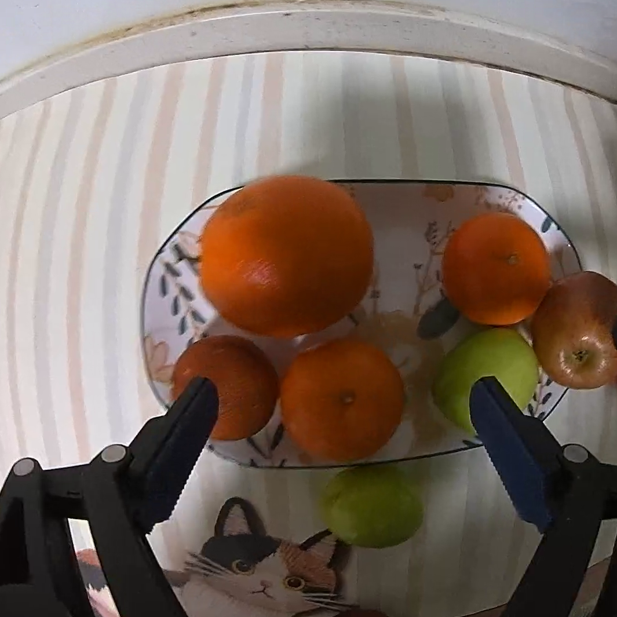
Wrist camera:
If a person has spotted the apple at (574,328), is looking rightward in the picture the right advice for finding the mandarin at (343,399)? no
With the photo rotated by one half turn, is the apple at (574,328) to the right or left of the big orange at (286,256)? left
